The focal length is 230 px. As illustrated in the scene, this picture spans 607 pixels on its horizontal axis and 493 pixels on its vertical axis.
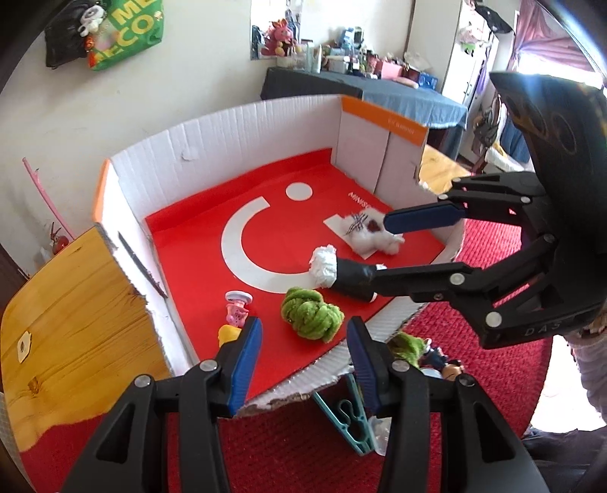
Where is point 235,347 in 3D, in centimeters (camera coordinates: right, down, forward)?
(-2.9, 3.6, 9.1)

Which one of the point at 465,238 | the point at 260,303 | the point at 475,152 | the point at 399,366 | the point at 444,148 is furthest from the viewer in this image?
the point at 475,152

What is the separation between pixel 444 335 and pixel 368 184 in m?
0.202

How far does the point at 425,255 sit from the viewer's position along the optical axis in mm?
215

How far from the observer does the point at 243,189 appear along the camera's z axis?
10.15 inches

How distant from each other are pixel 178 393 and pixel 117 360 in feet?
0.486

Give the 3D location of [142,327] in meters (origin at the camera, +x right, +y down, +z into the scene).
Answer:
(-0.144, 0.058, 0.167)

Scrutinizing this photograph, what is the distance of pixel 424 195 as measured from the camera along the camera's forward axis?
22.3 cm

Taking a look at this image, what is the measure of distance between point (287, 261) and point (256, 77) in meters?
1.229

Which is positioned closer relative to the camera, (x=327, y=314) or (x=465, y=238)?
(x=327, y=314)

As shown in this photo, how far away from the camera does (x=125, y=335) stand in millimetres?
159

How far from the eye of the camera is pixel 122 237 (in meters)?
0.122

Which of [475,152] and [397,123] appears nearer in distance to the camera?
[397,123]

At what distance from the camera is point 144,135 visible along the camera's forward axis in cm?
80.2

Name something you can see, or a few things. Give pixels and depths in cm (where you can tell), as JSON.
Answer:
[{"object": "green fluffy ball", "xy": [311, 315], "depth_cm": 14.8}, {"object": "white cardboard box", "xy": [228, 152], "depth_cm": 21.8}, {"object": "teal peg", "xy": [358, 413], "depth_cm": 13.0}, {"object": "checked bow", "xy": [358, 222], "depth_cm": 22.1}, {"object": "red mat", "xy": [304, 455], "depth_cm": 11.8}, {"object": "wooden table", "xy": [68, 303]}]

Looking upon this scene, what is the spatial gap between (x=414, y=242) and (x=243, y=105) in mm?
227

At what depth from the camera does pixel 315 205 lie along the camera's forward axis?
0.261 metres

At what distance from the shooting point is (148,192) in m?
0.186
